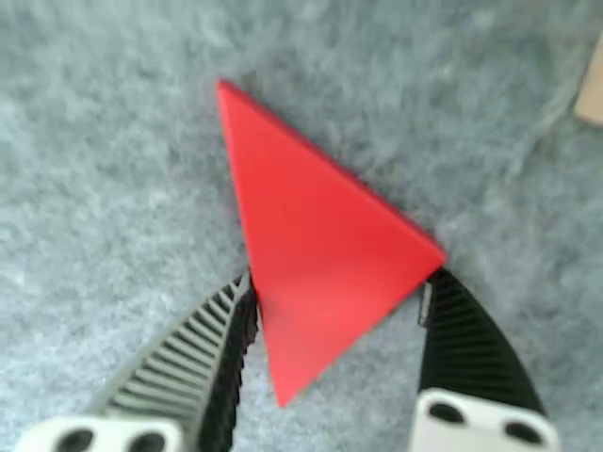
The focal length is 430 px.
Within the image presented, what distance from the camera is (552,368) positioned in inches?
5.71

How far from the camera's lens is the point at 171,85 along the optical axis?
9.1cm

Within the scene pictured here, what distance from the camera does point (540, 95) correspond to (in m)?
0.10

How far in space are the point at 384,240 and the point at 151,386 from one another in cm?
6.1

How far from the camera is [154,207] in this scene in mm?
107

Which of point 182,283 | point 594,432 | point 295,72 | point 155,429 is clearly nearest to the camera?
point 155,429

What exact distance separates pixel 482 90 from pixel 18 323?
140mm

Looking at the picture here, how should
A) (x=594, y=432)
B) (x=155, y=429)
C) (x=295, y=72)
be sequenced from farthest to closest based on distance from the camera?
1. (x=594, y=432)
2. (x=295, y=72)
3. (x=155, y=429)

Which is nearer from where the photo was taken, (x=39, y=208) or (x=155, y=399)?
(x=155, y=399)

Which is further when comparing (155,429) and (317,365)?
(317,365)

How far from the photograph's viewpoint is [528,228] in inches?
4.47

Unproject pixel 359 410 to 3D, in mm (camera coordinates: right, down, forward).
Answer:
(24, 66, 153)

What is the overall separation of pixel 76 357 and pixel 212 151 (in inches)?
3.34

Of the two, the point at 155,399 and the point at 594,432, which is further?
the point at 594,432

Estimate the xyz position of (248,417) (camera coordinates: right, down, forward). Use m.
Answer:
(-0.016, 0.069, 0.153)

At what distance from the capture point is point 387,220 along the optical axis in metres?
0.10

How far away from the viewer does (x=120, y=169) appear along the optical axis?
10.2 centimetres

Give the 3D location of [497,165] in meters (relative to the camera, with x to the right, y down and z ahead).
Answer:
(0.049, -0.014, 0.104)

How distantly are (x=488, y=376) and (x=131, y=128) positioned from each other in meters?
0.09

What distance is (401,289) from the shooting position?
11.1 cm

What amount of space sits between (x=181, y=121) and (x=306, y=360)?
0.08 m

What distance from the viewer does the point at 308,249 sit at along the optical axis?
0.350ft

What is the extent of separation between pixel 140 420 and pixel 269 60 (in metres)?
0.07
